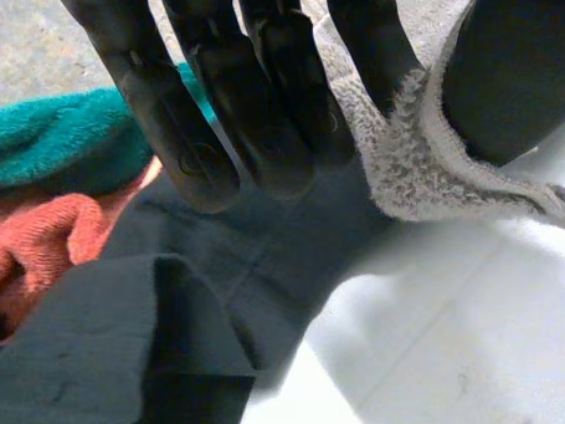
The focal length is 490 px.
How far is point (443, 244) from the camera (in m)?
0.196
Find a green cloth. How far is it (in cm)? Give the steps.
Location: (78, 141)
Endpoints: (35, 99), (48, 190)
Apparent size = √((48 - 35)² + (190 - 99)²) = 92 px
Physical size ≈ 5.4 cm
Distance = focal length · physical size / apparent size = 490 · 5.4 / 92 = 28.8 cm
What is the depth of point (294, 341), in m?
0.208
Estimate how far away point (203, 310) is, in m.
0.177
